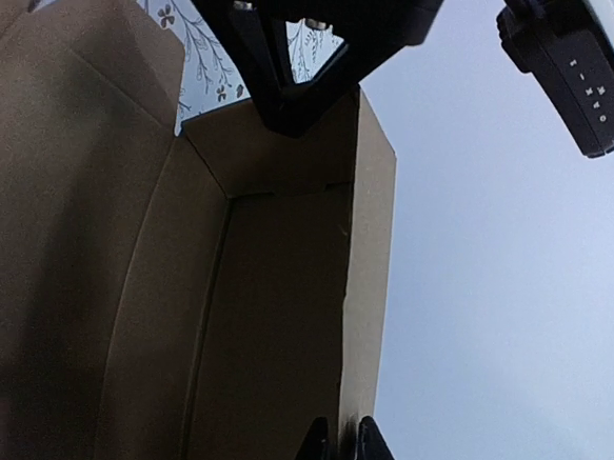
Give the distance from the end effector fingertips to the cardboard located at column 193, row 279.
120mm
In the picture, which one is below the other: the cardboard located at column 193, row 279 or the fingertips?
the fingertips
